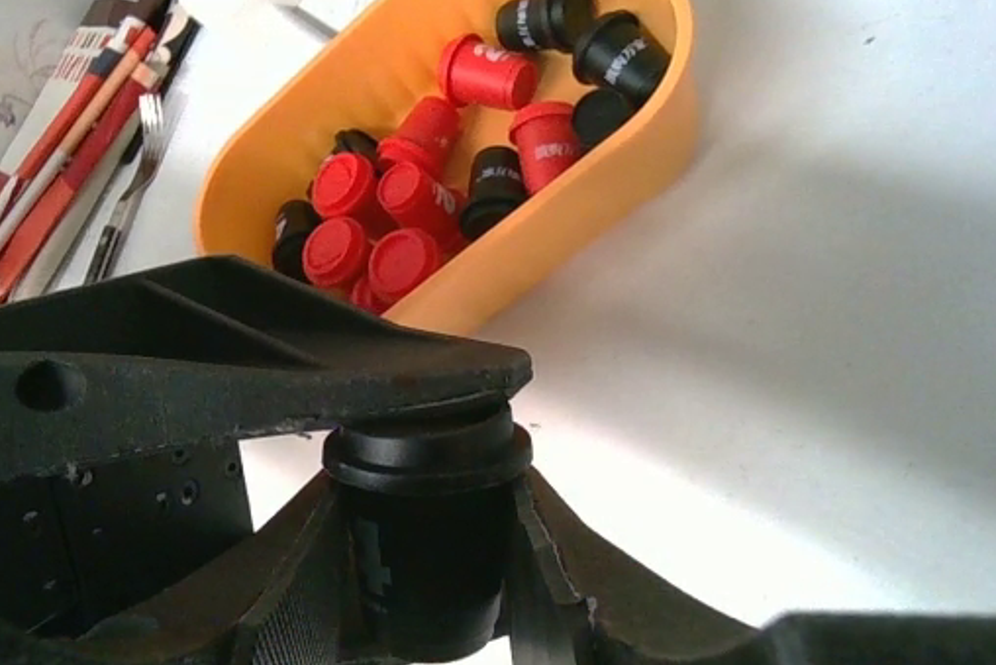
- estimated width of the red coffee capsule at pixel (x=483, y=75): 0.028 m
- the orange storage basket z distance from camera: 0.399 m
- the red coffee capsule at pixel (x=483, y=75) span: 0.049 m
